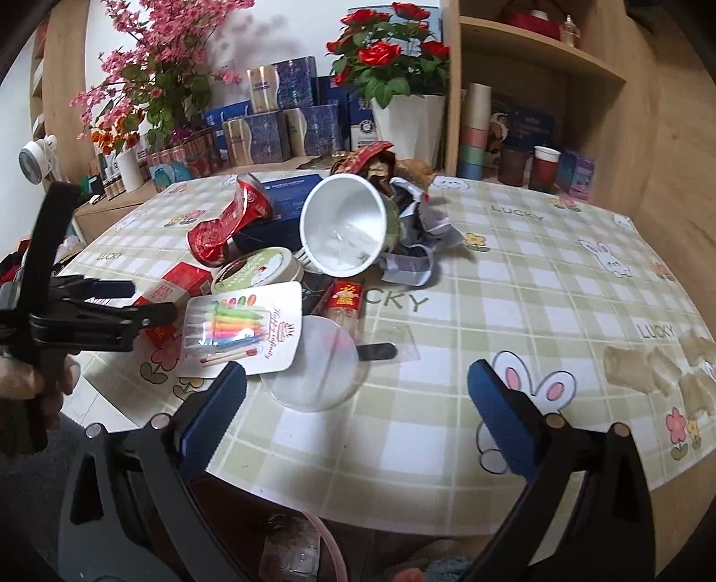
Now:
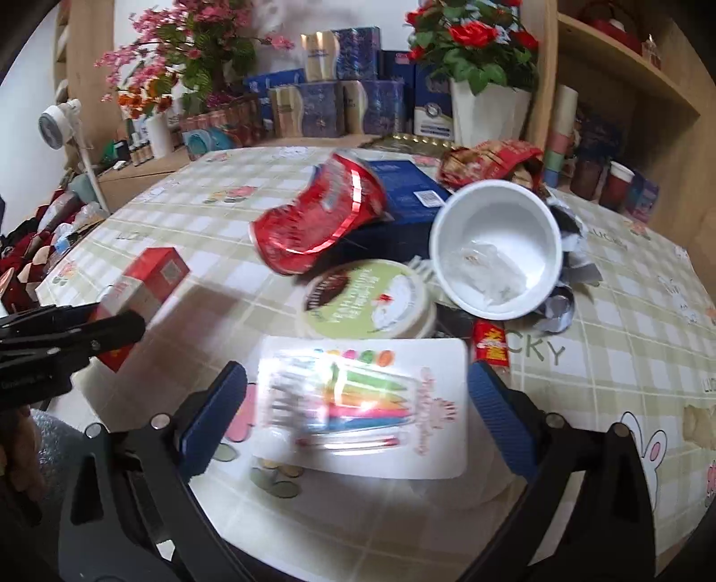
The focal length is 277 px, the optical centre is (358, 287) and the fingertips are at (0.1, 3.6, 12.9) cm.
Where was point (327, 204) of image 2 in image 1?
[235, 213]
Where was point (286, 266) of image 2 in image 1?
[208, 258]
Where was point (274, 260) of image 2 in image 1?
[200, 254]
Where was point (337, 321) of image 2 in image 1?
[230, 285]
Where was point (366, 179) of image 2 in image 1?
[250, 191]
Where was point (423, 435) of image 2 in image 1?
[271, 347]
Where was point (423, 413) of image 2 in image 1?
[272, 332]
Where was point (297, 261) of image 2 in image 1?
[212, 252]
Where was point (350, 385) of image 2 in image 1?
[229, 317]
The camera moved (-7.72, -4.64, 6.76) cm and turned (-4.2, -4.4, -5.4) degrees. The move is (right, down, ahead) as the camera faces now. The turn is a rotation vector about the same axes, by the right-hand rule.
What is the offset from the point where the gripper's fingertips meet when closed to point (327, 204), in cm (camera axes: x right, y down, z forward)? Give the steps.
Match in image 1: (235, 213)
Lens distortion: too large to triangulate
Estimated depth ≈ 19.5 cm
Right of the camera ≈ -2.2 cm
Down from the camera ≈ -6.1 cm
Offset = (right, down, depth) - fingertips = (-2.2, -6.1, 19.5) - (0.1, 3.6, 12.9) = (-2.3, -9.7, 6.6) cm
Is that point where the fingertips would close? no
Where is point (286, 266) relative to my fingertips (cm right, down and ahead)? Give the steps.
Match in image 1: (208, 258)
Lens distortion: too large to triangulate
Estimated depth ≈ 18.3 cm
Right of the camera = (x - centre x) * depth / focal length = (286 - 358) * 18.3 / 277 = -4.8 cm
Down from the camera = (y - centre y) * depth / focal length = (266 - 287) * 18.3 / 277 = -1.4 cm
Offset = (right, down, depth) - fingertips = (-4.8, -1.4, 18.3) - (0.1, 3.6, 12.9) = (-4.9, -5.0, 5.4) cm
Is that point where the fingertips would close? no
